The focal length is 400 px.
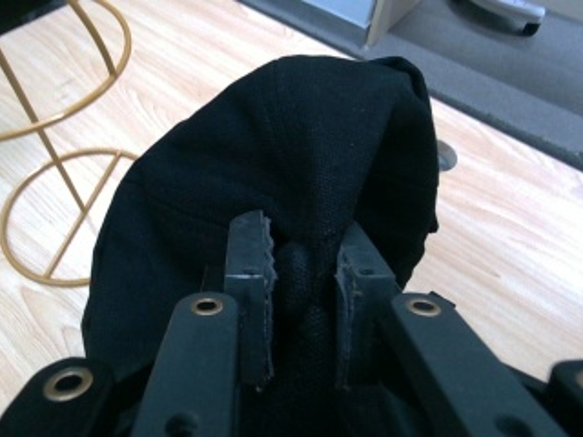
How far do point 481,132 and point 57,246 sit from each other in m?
0.47

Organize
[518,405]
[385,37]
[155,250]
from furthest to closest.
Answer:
[385,37], [155,250], [518,405]

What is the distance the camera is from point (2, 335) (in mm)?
297

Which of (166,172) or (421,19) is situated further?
(421,19)

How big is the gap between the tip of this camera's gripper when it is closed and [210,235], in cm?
4.1

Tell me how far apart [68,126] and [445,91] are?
4.448ft

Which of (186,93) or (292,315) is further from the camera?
(186,93)

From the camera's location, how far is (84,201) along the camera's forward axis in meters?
0.38

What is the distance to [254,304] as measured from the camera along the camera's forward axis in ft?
0.26

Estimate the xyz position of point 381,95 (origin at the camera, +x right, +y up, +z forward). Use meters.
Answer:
(0.029, 0.040, 0.130)

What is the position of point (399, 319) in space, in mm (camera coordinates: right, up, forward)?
(18, -17, 70)

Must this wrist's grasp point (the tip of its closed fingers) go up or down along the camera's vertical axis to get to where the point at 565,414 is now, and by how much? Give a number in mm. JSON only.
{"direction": "down", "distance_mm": 21}

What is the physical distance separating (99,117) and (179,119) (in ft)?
0.30

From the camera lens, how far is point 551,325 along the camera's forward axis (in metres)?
0.35

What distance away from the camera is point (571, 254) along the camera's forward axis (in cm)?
39.5

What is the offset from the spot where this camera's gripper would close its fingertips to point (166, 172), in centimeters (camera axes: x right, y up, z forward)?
(-5.1, 2.6, 4.8)

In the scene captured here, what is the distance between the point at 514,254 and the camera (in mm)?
389

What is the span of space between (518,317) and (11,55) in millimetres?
649

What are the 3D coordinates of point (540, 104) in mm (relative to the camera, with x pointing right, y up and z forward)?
(868, 400, 1465)

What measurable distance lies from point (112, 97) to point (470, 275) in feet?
1.43

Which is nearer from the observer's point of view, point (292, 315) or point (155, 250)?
point (292, 315)

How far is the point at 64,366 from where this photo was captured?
0.190ft

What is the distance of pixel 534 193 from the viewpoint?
1.419 ft

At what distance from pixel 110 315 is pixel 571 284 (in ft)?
1.29

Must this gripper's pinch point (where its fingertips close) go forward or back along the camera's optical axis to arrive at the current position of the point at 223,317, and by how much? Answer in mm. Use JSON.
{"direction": "back", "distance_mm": 44}

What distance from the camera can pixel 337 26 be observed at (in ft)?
5.15

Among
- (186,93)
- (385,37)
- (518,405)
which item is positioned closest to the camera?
(518,405)
